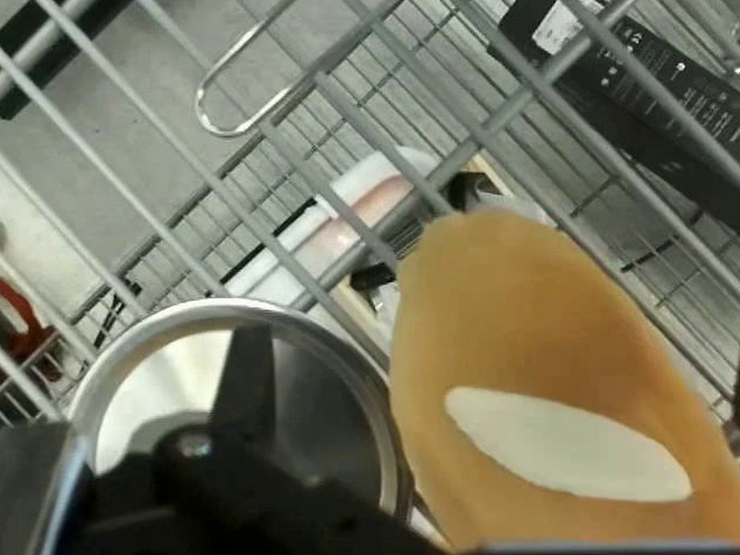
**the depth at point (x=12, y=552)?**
The depth is 8.8 cm.

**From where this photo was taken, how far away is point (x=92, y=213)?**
Maybe 101.1 cm.

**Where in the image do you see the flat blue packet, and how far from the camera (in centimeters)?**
I can't answer that: there isn't a flat blue packet in the photo.

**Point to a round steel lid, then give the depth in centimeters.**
(x=326, y=404), 25.0 cm

